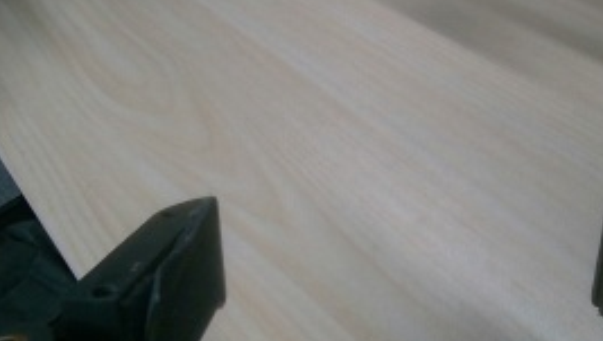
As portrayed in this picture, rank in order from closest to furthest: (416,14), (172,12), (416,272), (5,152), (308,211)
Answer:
(416,272)
(308,211)
(416,14)
(5,152)
(172,12)

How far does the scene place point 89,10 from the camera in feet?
0.87

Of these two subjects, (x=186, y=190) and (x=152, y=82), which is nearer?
(x=186, y=190)

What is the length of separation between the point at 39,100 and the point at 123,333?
0.20 m

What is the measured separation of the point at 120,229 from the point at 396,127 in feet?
0.34

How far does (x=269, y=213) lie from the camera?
0.17 m

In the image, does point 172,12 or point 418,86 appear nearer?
point 418,86

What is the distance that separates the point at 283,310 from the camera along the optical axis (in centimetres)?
14.9

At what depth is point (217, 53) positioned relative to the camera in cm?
22.1

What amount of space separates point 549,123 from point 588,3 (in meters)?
0.06

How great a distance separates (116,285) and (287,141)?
120 mm

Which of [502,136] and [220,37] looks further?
[220,37]

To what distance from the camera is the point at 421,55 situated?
0.19 metres

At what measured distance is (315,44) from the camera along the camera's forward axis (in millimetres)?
208

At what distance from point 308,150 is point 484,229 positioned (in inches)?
2.69

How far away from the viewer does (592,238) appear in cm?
13.3

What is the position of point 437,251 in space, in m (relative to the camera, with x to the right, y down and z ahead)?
(0.041, 0.025, 0.144)

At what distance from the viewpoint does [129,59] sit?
235mm

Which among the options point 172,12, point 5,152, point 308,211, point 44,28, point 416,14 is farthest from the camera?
point 44,28

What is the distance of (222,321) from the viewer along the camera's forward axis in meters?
0.15

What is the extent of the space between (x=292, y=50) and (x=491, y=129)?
0.09 metres

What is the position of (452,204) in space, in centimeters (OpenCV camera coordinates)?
(4.8, 1.1, 15.1)

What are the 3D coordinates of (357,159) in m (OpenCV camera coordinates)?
(0.020, -0.004, 0.171)
